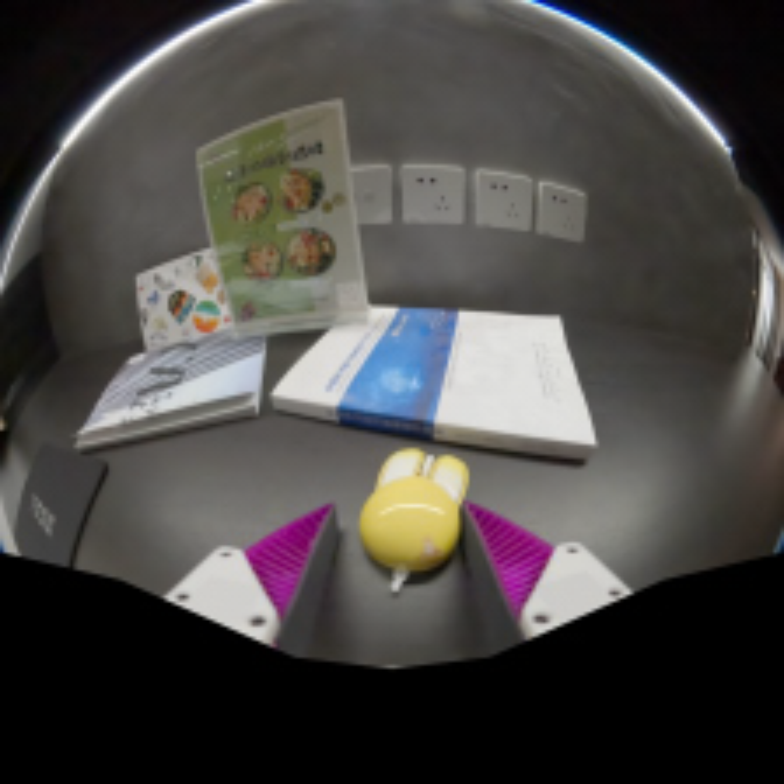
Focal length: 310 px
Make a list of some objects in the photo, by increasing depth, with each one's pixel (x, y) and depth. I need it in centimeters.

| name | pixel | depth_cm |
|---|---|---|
| yellow computer mouse | [411, 519] | 14.2 |
| white and blue book | [488, 379] | 28.2 |
| green food menu | [278, 201] | 30.7 |
| gray striped book | [215, 379] | 32.1 |
| white wall socket | [561, 211] | 35.2 |
| white wall socket | [502, 201] | 35.7 |
| white wall socket | [372, 187] | 35.8 |
| white wall socket | [432, 194] | 36.1 |
| white illustrated card | [183, 299] | 41.3 |

